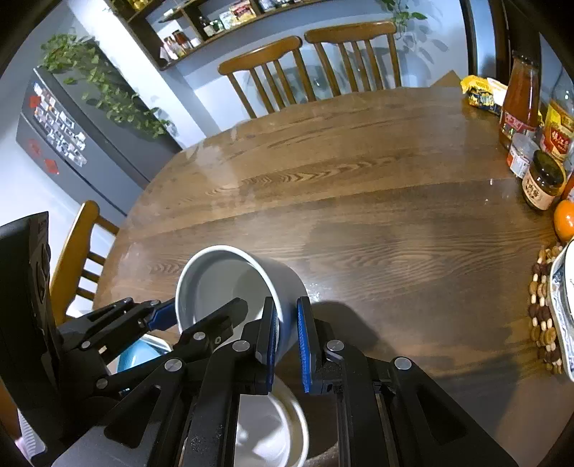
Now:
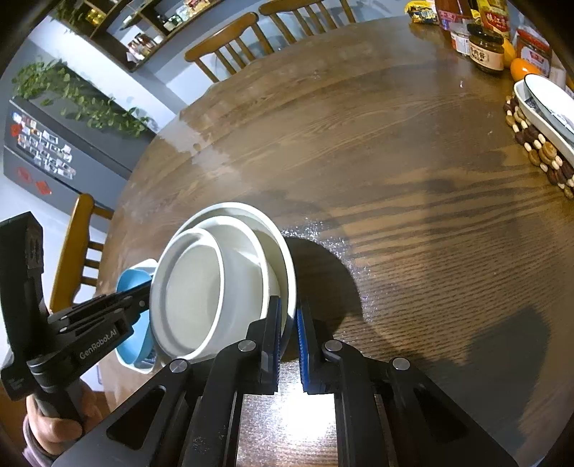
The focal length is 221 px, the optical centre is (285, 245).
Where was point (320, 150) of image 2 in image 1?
[351, 292]
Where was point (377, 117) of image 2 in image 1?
[415, 266]
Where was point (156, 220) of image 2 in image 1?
[166, 282]
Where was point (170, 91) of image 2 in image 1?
[197, 99]
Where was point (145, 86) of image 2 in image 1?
[172, 88]
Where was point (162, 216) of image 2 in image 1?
[173, 282]
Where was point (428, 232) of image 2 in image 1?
hidden
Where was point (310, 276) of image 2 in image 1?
[316, 413]
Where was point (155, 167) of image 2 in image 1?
[168, 206]
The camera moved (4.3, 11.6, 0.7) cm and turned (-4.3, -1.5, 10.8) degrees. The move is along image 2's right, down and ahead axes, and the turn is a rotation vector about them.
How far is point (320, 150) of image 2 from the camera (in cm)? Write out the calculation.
In image 1: (351, 292)
Lens distortion: too large to triangulate
Depth ≈ 21.0 cm
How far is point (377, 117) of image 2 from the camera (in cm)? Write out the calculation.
In image 1: (415, 266)
Lens distortion: too large to triangulate
Depth ≈ 19.2 cm
